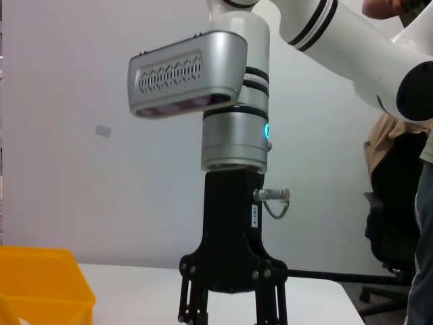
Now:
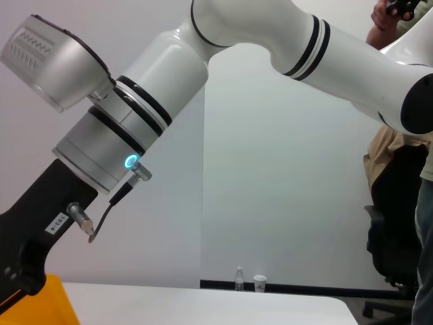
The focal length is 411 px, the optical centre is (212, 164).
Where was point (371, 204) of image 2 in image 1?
[371, 191]
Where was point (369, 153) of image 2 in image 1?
[369, 140]
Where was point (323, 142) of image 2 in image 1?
[324, 129]
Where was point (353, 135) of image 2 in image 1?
[354, 122]
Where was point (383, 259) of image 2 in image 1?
[381, 245]
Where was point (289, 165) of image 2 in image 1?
[289, 151]
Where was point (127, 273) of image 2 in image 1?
[129, 255]
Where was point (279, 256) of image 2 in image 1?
[278, 241]
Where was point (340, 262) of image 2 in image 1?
[338, 247]
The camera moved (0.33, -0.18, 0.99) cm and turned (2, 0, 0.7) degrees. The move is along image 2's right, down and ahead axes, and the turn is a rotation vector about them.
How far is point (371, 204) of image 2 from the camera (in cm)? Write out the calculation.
Same point in image 1: (371, 191)
Lens distortion: small
With the camera's turn undone = (371, 191) rotated by (-2, 0, -0.7) degrees = (372, 203)
Disparity in x = 372 - 371 = 1 px, too small to triangulate
Depth ~ 266.7 cm
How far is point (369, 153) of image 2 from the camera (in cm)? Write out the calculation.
Same point in image 1: (369, 140)
Lens distortion: small
With the camera's turn undone = (369, 140) rotated by (-2, 0, -0.7) degrees = (369, 152)
Disparity in y = 152 - 153 = -1 px, too small to triangulate
Depth ~ 262.8 cm
